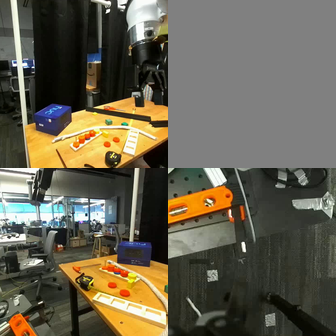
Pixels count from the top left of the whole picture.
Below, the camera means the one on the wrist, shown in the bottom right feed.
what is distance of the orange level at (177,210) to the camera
53.9 cm.
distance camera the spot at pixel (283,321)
145.3 cm.
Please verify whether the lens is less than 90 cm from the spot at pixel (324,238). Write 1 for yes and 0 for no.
0
